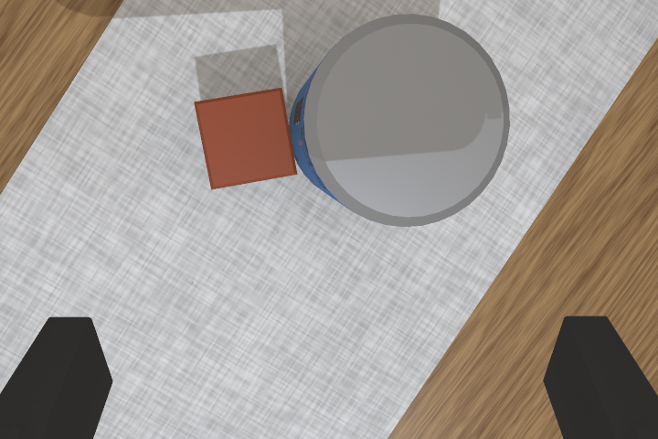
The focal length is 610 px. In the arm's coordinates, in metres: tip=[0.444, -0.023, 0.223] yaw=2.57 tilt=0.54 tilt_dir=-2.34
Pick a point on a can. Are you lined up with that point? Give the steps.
Can: at (402, 121)
Going straight down, the gripper lands at: (284, 226)
Gap right in the picture ≈ 0.037 m
Gap up in the picture ≈ 0.050 m
Picture right, in the arm's axes = (cos(yaw), sin(yaw)) = (cos(2.57), sin(2.57)) = (-0.841, 0.541)
Picture up, in the arm's axes = (-sin(yaw), cos(yaw)) = (-0.541, -0.841)
Move = gap right × picture right + gap up × picture up = 0.037 × (-0.841, 0.541) + 0.050 × (-0.541, -0.841) = (-0.058, -0.022) m
Goal = tip + move = (0.444, -0.023) + (-0.058, -0.022) = (0.386, -0.045) m
Distance to move = √((-0.058)² + (-0.022)²) = 0.062 m
Lined up (within 0.02 m)? 0.062 ≥ 0.02, so no
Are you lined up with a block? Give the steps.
Block: at (246, 138)
Going straight down, the gripper lands at: (284, 226)
Gap right in the picture ≈ -0.018 m
Gap up in the picture ≈ 0.045 m
Picture right, in the arm's axes = (cos(yaw), sin(yaw)) = (cos(2.57), sin(2.57)) = (-0.841, 0.541)
Picture up, in the arm's axes = (-sin(yaw), cos(yaw)) = (-0.541, -0.841)
Move = gap right × picture right + gap up × picture up = -0.018 × (-0.841, 0.541) + 0.045 × (-0.541, -0.841) = (-0.009, -0.048) m
Goal = tip + move = (0.444, -0.023) + (-0.009, -0.048) = (0.435, -0.071) m
Distance to move = √((-0.009)² + (-0.048)²) = 0.049 m
Lined up (within 0.02 m)? 0.049 ≥ 0.02, so no
